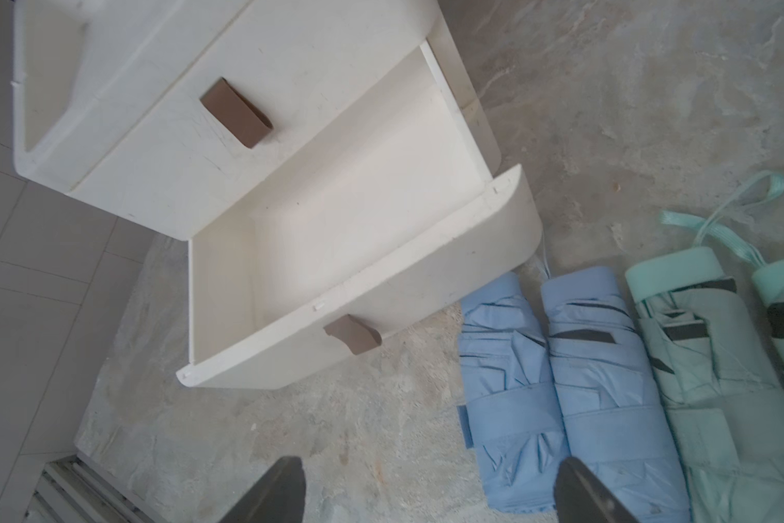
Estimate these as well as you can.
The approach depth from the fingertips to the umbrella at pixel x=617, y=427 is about 4 in.
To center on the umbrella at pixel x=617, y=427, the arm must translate right.
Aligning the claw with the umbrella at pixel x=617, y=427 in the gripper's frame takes 5 in to the right and 4 in down.
